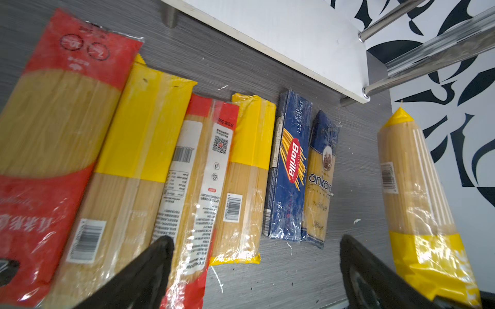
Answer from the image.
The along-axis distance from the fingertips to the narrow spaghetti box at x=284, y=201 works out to 16.9 centimetres.
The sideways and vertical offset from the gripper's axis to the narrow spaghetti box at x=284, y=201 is 5.9 centimetres right and 12.4 centimetres down.
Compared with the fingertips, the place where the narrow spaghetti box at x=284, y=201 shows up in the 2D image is higher.
